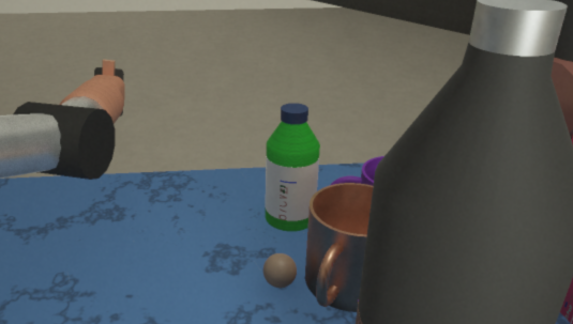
Next, the distance between the surface at 26,169 and the ball at 280,271. Measure in centimetres. Digits only. Answer: 24.5
Next, the distance between the surface at 93,135 and the bottle at 472,228. Measure in centimetres. Digits only. Answer: 35.9
Next, the distance between the surface at 121,289 and the surface at 537,107. Measure in centimetres. Digits only. Answer: 41.8
Next, the distance between the surface at 137,191 and the surface at 264,87. Measure in centimetres. Digits only. Answer: 222.6
camera to the ball at 280,271 distance pls
Measure in centimetres. Digits only. Answer: 48.5
